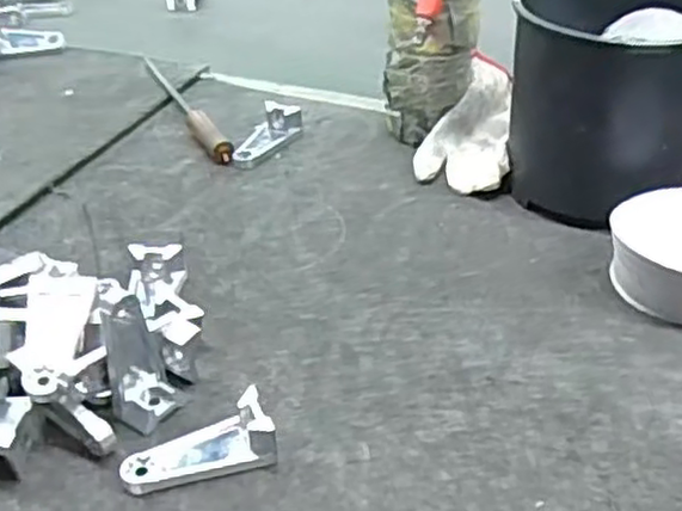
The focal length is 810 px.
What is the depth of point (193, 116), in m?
0.909
